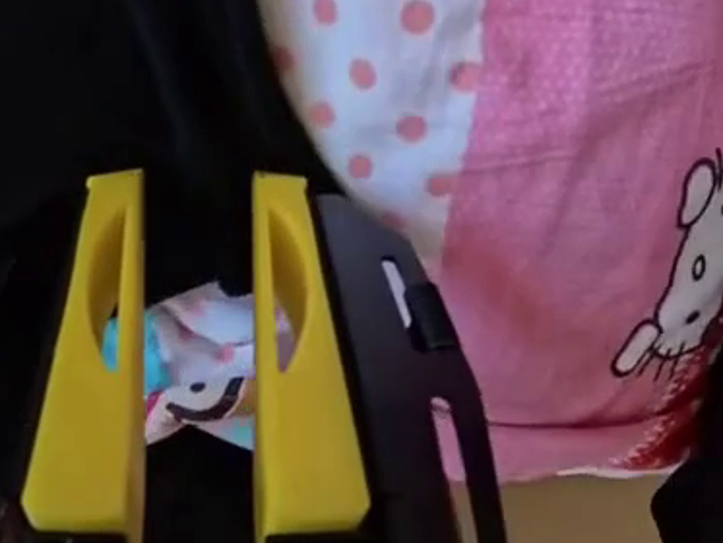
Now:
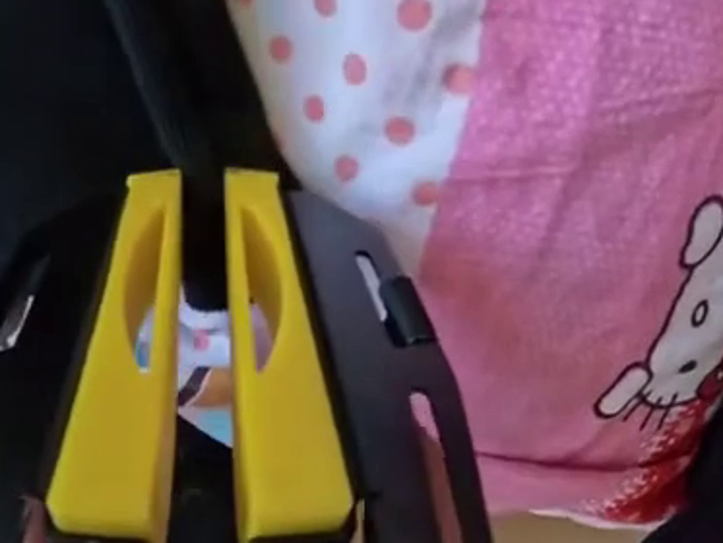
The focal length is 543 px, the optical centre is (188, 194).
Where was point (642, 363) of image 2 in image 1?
[651, 320]
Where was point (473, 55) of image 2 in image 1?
[477, 52]
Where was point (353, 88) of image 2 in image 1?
[362, 91]
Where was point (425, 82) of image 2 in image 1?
[433, 81]
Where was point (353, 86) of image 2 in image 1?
[362, 90]
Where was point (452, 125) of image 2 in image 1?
[462, 119]
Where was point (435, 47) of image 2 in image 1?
[440, 48]
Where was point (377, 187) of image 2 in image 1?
[392, 182]
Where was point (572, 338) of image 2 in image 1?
[586, 305]
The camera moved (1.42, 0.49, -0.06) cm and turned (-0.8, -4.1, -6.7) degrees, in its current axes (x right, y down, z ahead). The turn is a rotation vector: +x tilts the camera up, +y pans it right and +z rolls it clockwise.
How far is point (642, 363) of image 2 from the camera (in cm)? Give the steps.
Match in image 1: (651, 320)
Lens distortion: too large to triangulate
Depth ≈ 11.4 cm
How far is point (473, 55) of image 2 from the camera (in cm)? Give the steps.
Match in image 1: (477, 52)
Lens distortion: too large to triangulate
Depth ≈ 10.4 cm
